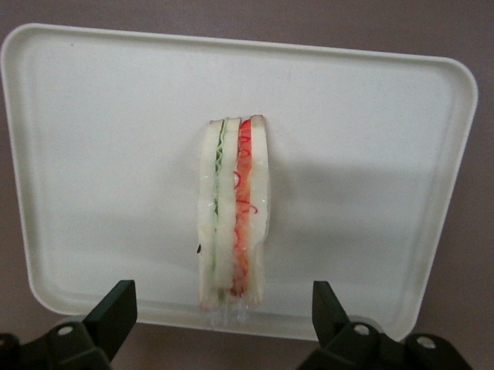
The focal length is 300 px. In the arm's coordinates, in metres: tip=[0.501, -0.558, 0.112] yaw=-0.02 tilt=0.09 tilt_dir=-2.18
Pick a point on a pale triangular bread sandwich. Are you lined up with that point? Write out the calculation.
Pale triangular bread sandwich: pixel (234, 211)
Where the gripper would land: (231, 262)
Gap right in the image ≈ 0.000 m
Gap up in the image ≈ 0.028 m
Image right, in the arm's axes = (cos(yaw), sin(yaw)) = (cos(-0.02), sin(-0.02)) = (1.000, -0.020)
Image up, in the arm's axes = (-sin(yaw), cos(yaw)) = (0.020, 1.000)
Move = gap right * image right + gap up * image up = 0.000 * (1.000, -0.020) + 0.028 * (0.020, 1.000) = (0.001, 0.028) m
Target = tip + move = (0.501, -0.558) + (0.001, 0.028) = (0.502, -0.530) m
Length of the move = sqrt(0.001^2 + 0.028^2) = 0.028 m
Lined up (within 0.02 m)? 0.028 >= 0.02, so no
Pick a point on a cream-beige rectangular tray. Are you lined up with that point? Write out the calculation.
Cream-beige rectangular tray: pixel (92, 155)
Where the gripper would land: (231, 262)
Gap right in the image ≈ -0.133 m
Gap up in the image ≈ 0.056 m
Image right, in the arm's axes = (cos(yaw), sin(yaw)) = (cos(-0.02), sin(-0.02)) = (1.000, -0.020)
Image up, in the arm's axes = (-sin(yaw), cos(yaw)) = (0.020, 1.000)
Move = gap right * image right + gap up * image up = -0.133 * (1.000, -0.020) + 0.056 * (0.020, 1.000) = (-0.132, 0.059) m
Target = tip + move = (0.501, -0.558) + (-0.132, 0.059) = (0.369, -0.499) m
Length of the move = sqrt((-0.132)^2 + 0.059^2) = 0.145 m
Lined up (within 0.02 m)? 0.145 >= 0.02, so no
